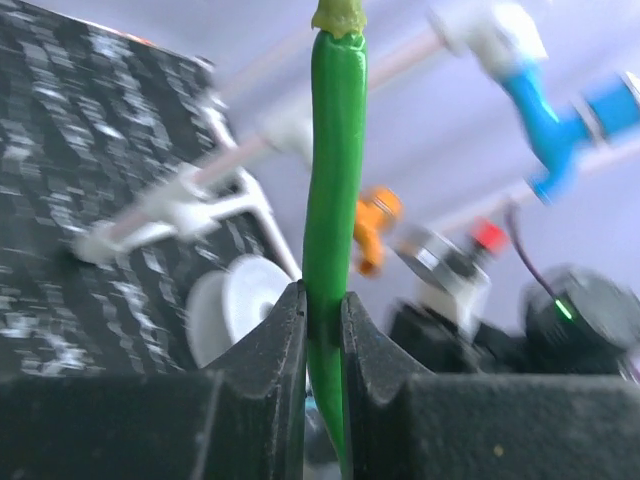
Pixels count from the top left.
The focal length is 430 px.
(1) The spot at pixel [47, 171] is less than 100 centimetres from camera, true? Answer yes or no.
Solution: yes
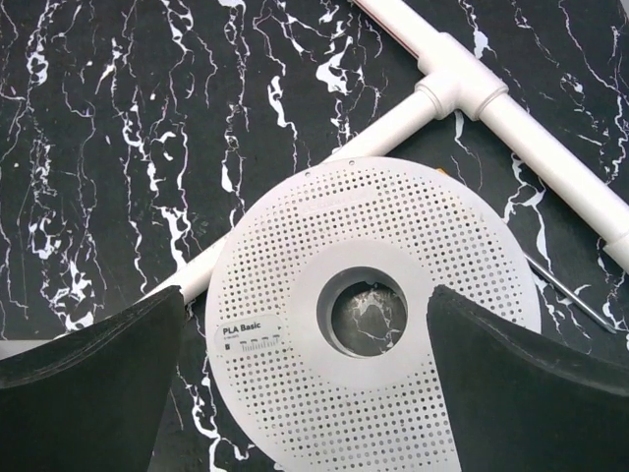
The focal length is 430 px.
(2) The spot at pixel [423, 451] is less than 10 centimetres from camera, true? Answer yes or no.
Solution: no
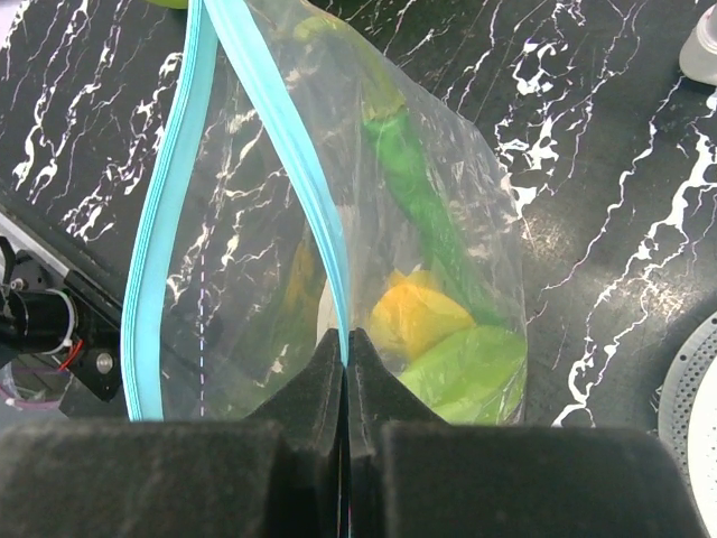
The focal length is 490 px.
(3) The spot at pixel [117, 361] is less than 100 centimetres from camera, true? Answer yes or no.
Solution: yes
